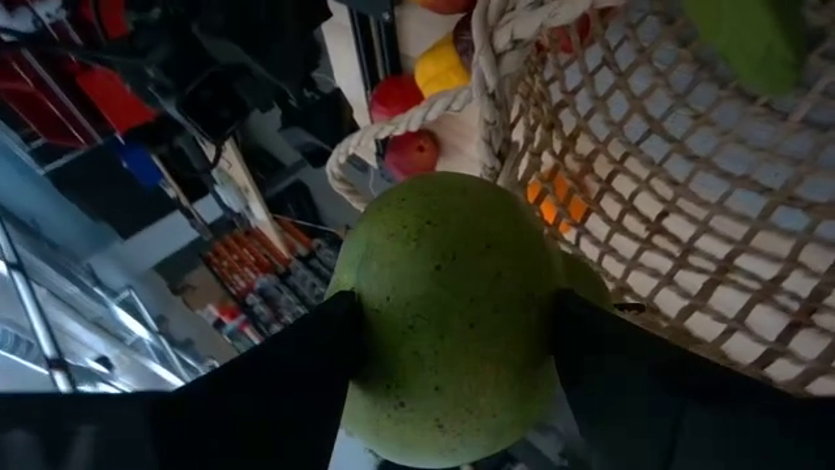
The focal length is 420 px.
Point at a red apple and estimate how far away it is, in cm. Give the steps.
Location: (412, 150)
Opposite edges: (386, 162), (438, 146)
Apparent size = sqrt((438 - 386)^2 + (162 - 146)^2) = 54 px
Physical size ≈ 8.2 cm
Distance = focal length * physical size / apparent size = 420 * 8.2 / 54 = 63.8 cm
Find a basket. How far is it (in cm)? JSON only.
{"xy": [694, 161], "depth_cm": 32.9}
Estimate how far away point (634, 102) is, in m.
0.329
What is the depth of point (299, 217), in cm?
423.5
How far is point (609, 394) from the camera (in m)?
0.078
